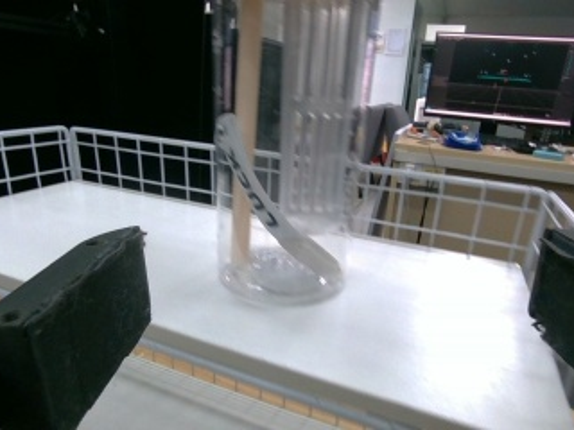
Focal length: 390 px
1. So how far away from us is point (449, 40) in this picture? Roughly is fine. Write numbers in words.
sixty-five inches
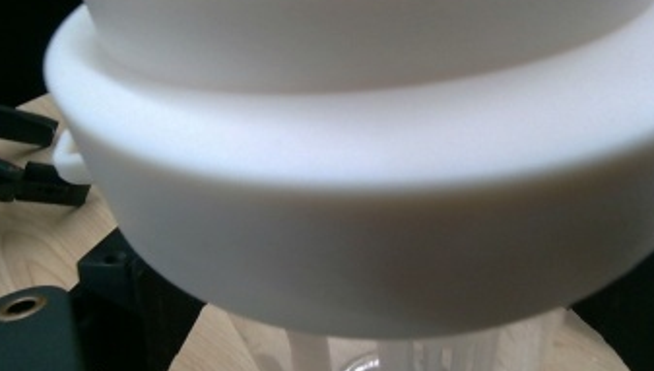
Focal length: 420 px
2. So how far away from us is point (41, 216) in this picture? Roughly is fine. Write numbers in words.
twelve inches
